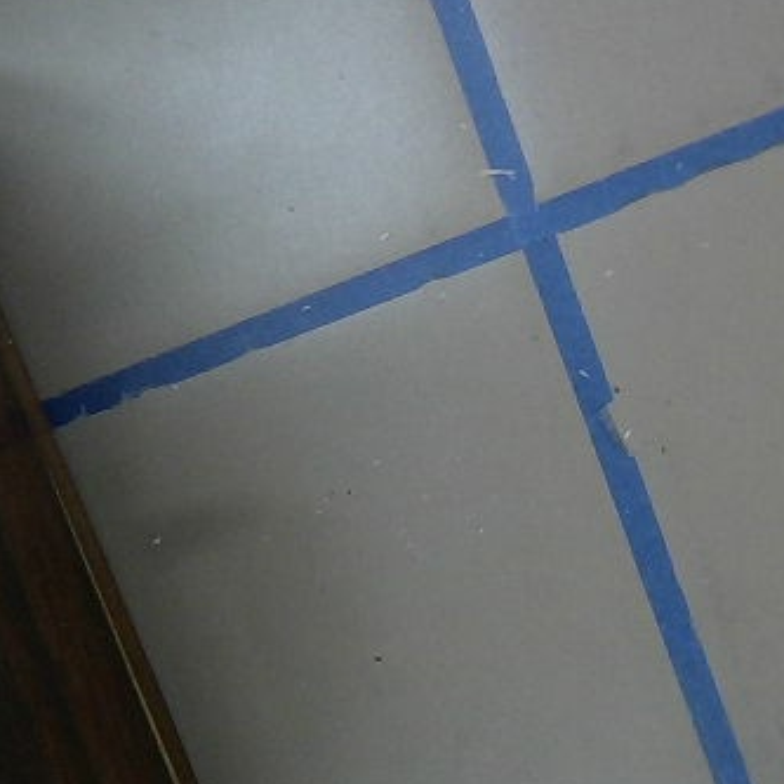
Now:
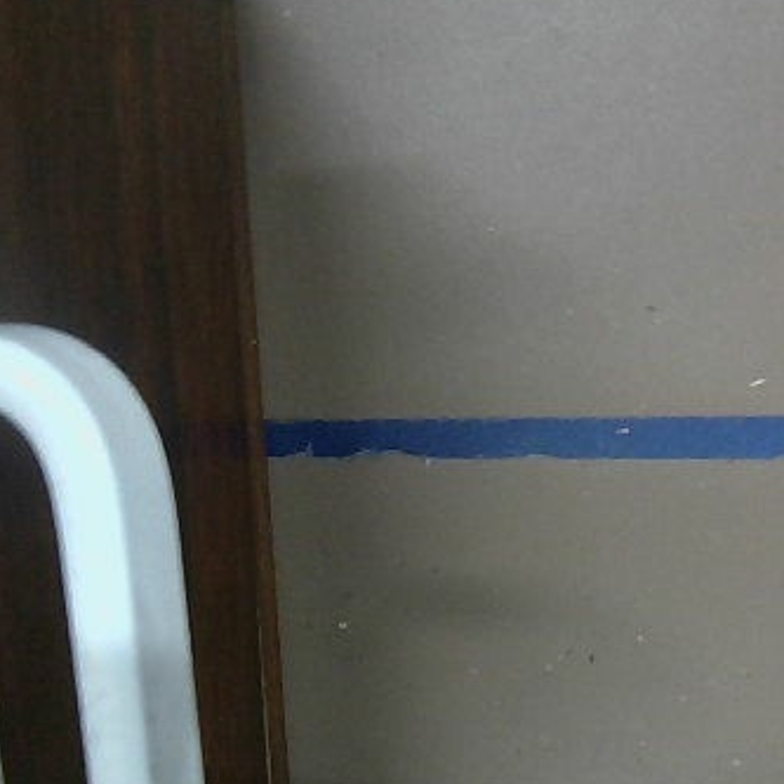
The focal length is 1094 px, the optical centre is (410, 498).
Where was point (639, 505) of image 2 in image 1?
[338, 360]
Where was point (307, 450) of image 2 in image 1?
[83, 412]
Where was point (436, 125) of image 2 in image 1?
[91, 130]
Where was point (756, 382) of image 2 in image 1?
[385, 236]
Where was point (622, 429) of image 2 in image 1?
[305, 307]
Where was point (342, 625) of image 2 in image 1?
[156, 540]
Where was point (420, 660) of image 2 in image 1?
[224, 545]
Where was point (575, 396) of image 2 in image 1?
[262, 295]
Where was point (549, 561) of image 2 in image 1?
[290, 428]
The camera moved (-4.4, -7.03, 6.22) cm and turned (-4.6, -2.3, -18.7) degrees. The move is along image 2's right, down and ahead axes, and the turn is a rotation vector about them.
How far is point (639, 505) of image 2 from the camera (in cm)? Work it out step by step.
Same point in image 1: (338, 360)
Lens distortion: small
Without the rotation = (338, 360) rotated by (4.6, 2.3, 18.7) degrees = (444, 262)
Disparity in y = 262 - 505 = -243 px
Pixels from centre = 262 - 498 = -236 px
Depth = (focal length * move down - pixels from centre * move ahead) / disparity = (1094 * (-7.03) - (-236) * 6.22) / (-243) = (-7690.82 - (-1467.92)) / (-243) = -6222.9 / (-243) = 25.6 cm
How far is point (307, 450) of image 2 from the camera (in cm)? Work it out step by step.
Same point in image 1: (83, 412)
Lens distortion: small
Without the rotation = (83, 412) rotated by (4.6, 2.3, 18.7) degrees = (185, 232)
Disparity in y = 232 - 450 = -218 px
Pixels from centre = 232 - 498 = -266 px
Depth = (focal length * move down - pixels from centre * move ahead) / disparity = (1094 * (-7.03) - (-266) * 6.22) / (-218) = (-7690.82 - (-1654.52)) / (-218) = -6036.3 / (-218) = 27.7 cm
